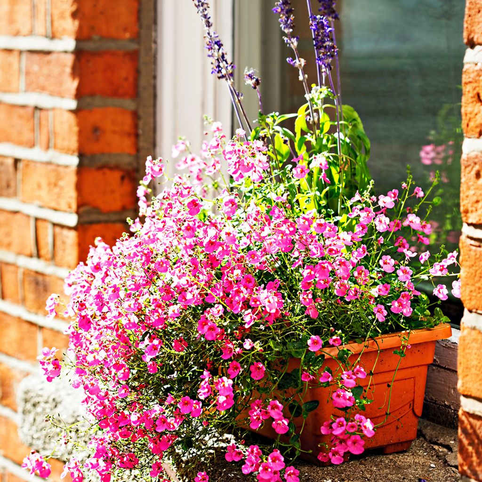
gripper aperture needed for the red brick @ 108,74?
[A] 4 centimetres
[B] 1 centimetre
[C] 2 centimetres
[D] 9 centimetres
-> [D]
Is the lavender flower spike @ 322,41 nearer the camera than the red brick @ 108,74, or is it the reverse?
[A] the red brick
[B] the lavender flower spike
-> [B]
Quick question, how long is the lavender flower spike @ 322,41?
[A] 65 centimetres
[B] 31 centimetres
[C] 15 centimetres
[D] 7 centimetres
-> [D]
